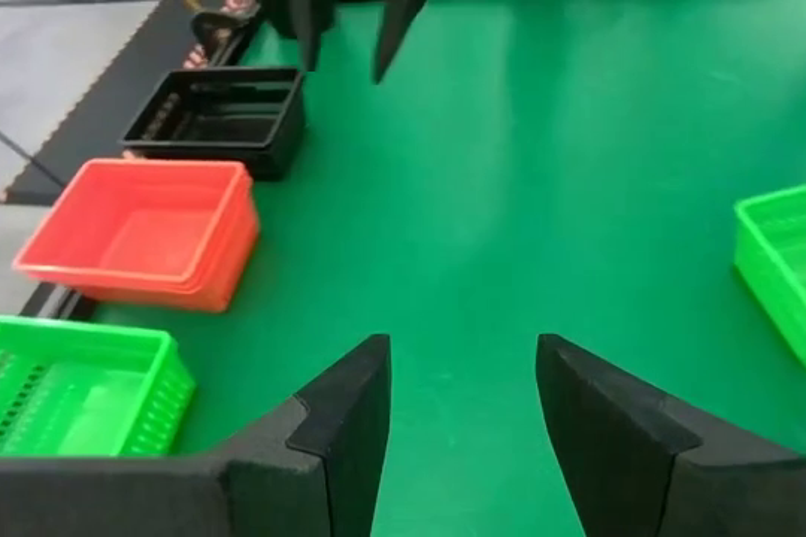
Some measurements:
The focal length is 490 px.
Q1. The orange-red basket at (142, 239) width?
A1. roughly 6.5 inches

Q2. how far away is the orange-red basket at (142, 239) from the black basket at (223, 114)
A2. roughly 6.6 inches

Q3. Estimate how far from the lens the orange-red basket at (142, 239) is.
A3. roughly 17.6 inches

